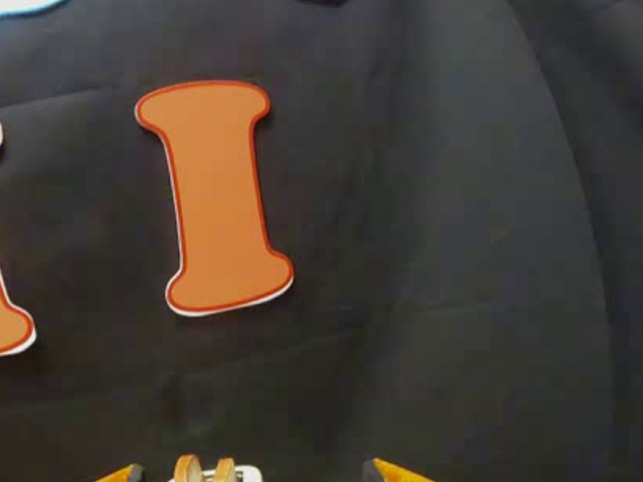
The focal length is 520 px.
> Please tell me the depth of the surface at [215, 192] as seen from the camera. Answer in meters. Answer in JSON.
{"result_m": 0.627}
> Roughly how far is the surface at [539, 407] from the surface at [183, 432] in the actual scene (meters)? Answer in JSON.
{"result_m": 0.490}
> How far does the camera sit from the surface at [26, 315] (meters)? Answer in JSON.
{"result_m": 0.497}
